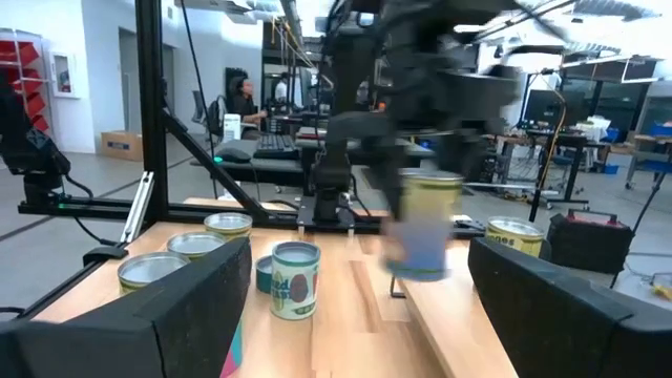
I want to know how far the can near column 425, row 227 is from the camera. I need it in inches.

12.2 inches

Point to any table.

column 352, row 277

